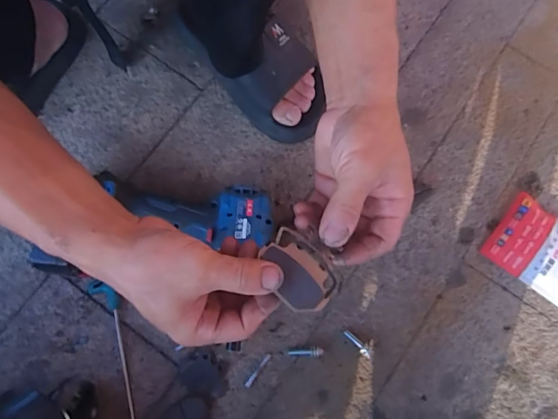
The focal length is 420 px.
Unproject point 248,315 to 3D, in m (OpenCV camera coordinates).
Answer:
(-0.021, 0.074, 0.290)

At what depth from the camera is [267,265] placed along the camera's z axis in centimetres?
28.2

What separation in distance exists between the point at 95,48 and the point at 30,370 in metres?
0.42

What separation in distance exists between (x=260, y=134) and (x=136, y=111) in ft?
0.55

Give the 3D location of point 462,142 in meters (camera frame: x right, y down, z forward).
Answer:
(0.240, -0.087, 0.552)

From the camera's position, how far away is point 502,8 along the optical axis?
0.60 meters

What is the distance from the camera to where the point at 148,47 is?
0.58 meters

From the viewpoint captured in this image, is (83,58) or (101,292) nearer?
(101,292)

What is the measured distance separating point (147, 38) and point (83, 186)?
0.37 m

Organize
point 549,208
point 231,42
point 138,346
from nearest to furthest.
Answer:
point 231,42, point 138,346, point 549,208

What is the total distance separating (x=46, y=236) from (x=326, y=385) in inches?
13.60

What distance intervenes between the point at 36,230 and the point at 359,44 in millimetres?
257

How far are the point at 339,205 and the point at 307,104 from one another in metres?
0.28

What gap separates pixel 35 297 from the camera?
498 millimetres

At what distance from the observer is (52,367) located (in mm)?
477

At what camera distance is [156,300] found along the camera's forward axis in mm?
264

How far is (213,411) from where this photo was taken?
464mm

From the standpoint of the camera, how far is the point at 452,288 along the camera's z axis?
504 mm

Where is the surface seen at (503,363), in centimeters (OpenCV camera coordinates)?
(26.0, 17.9, 48.2)

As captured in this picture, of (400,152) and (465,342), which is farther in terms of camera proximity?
(465,342)

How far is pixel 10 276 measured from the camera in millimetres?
503

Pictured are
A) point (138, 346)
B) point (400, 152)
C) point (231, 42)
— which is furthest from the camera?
point (138, 346)
